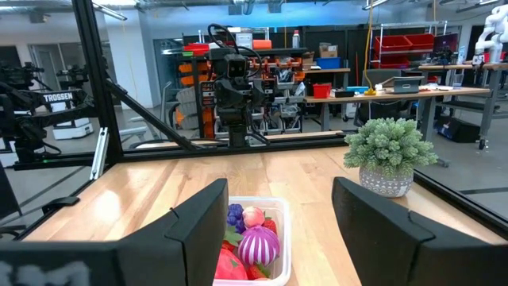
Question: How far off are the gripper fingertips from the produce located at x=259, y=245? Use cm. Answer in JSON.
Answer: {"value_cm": 22.6}

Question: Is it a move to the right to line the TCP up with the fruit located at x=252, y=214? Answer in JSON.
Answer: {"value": false}

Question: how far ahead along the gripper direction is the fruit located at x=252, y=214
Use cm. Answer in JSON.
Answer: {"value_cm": 20.0}

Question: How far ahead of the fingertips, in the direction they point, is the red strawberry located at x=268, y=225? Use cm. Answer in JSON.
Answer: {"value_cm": 20.0}

